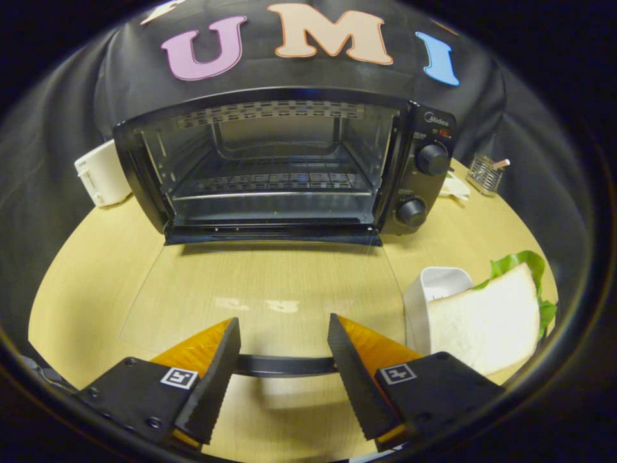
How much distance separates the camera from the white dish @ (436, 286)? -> 20.2 centimetres
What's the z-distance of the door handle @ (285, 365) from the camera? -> 13.7 centimetres
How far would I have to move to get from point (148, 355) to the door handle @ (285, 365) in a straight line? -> 13.9 centimetres
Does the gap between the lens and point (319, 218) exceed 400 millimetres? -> no
